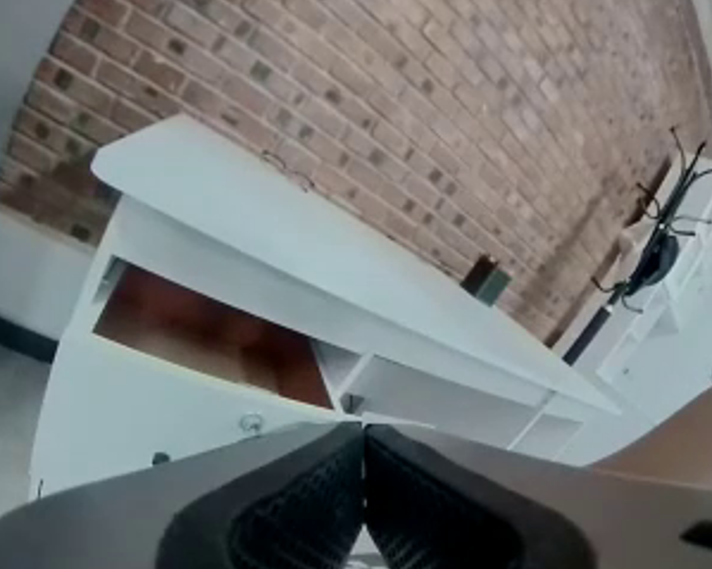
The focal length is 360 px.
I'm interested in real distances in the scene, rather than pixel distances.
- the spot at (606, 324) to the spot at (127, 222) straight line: 74 inches.
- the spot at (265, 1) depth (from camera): 25 inches.
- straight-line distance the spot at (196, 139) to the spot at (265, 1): 16 inches.
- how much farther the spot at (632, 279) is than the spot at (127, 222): 33 inches.
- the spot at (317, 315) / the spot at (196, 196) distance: 7 inches.
